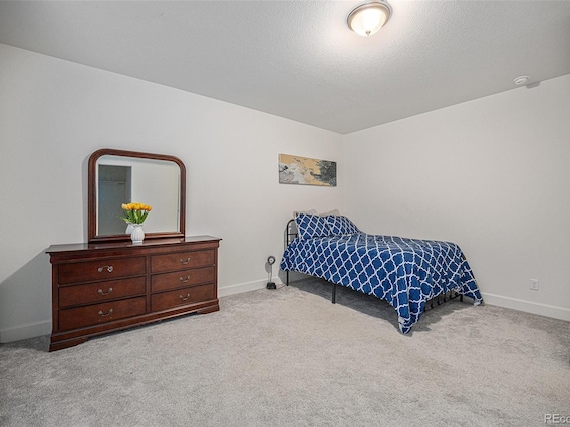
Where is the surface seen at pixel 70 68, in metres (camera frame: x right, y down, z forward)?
(-2.07, -1.40, 2.61)

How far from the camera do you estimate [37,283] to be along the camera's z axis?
2.46 m

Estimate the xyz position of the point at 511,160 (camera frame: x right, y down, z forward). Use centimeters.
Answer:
(264, -61, 309)

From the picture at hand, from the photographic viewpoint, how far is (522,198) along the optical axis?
9.87 ft

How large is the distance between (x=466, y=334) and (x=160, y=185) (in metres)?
3.45

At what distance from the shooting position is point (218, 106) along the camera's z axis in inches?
138

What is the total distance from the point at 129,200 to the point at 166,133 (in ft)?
2.88

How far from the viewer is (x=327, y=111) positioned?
388 cm

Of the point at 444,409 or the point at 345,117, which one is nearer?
the point at 444,409

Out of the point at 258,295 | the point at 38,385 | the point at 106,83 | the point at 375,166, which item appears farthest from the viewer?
the point at 375,166

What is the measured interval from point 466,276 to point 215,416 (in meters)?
3.14

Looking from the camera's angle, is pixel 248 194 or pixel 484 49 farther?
pixel 248 194

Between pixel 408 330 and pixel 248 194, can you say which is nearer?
pixel 408 330

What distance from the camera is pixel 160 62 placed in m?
2.60

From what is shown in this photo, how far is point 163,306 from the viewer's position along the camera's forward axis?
2.68 metres

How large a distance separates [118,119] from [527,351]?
4.30 m

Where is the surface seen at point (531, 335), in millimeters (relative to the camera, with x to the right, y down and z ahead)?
(2211, 1093, 2379)

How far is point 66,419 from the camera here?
145 cm

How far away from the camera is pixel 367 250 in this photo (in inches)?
116

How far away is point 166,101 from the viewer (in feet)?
10.3

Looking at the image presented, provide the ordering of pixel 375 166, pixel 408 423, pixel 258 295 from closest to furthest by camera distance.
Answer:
pixel 408 423 < pixel 258 295 < pixel 375 166

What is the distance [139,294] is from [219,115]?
2324mm

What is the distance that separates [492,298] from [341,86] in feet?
10.2
